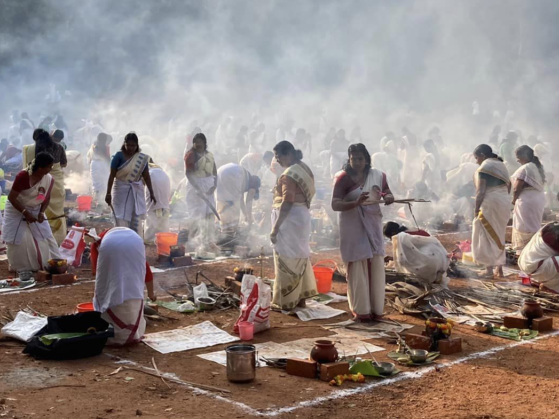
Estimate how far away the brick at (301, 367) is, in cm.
600.4
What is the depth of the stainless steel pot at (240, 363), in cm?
577.7
